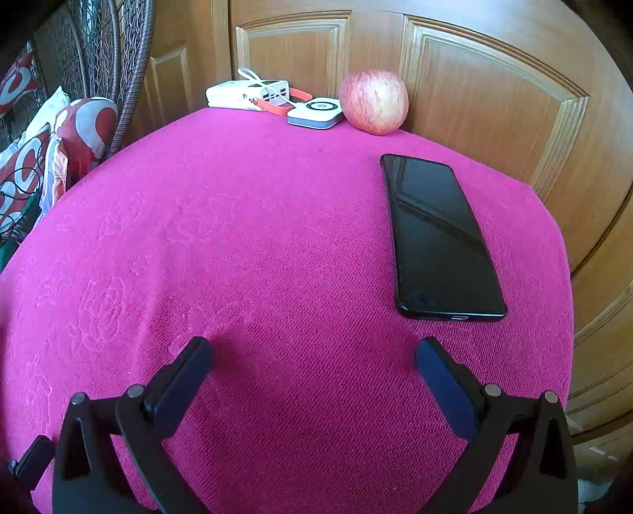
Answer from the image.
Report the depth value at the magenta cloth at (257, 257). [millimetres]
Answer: That's 140 millimetres.
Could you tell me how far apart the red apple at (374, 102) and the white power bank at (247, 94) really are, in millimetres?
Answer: The distance is about 203 millimetres.
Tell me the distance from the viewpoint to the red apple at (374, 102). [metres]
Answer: Somewhere near 0.206 metres.
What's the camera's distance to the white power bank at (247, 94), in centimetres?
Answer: Looks like 28.9 centimetres.
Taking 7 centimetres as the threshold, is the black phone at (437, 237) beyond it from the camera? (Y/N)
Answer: Y
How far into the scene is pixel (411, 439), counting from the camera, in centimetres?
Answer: 8.2 centimetres, roughly.
